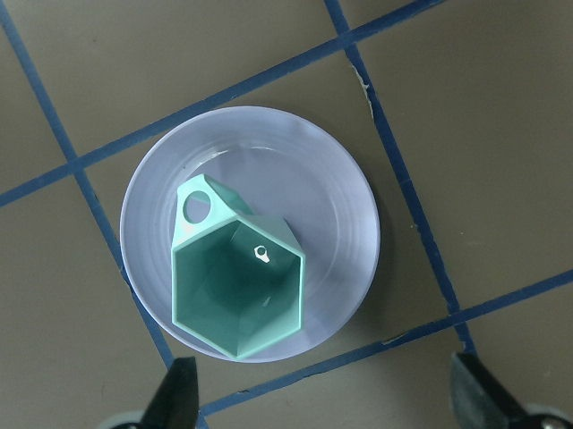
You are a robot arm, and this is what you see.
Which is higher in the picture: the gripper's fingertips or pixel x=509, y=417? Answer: the gripper's fingertips
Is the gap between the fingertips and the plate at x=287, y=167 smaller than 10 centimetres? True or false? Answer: false
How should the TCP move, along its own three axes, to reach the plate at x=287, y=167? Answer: left 1.5 centimetres, then up 7.6 centimetres, then forward 17.8 centimetres
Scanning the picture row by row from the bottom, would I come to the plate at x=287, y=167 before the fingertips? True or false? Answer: false
